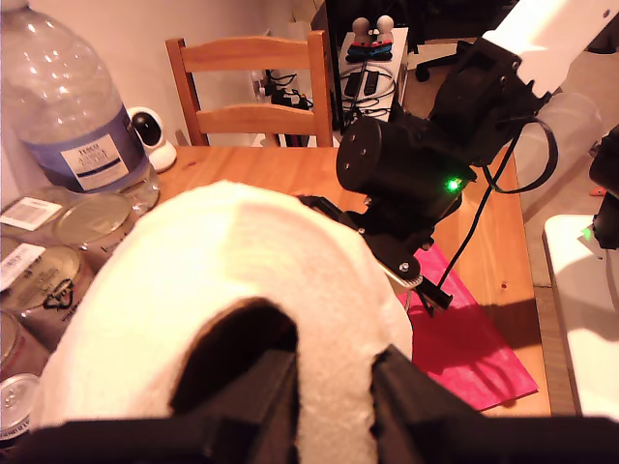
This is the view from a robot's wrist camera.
The distance from the camera to the spot at x=199, y=20 minus the distance to the spot at x=496, y=38 comes out to 75.6 cm.
The range from the camera to the spot at x=152, y=120 is 80.6 cm.
Checking the spot at x=566, y=318 against the spot at x=245, y=280, the farther from the camera turns out to be the spot at x=566, y=318.
From the camera's viewpoint, the farther of the spot at x=345, y=308 and the spot at x=253, y=115 is the spot at x=253, y=115.
The spot at x=496, y=38 lies at a distance from the spot at x=152, y=120 of about 64.2 cm.
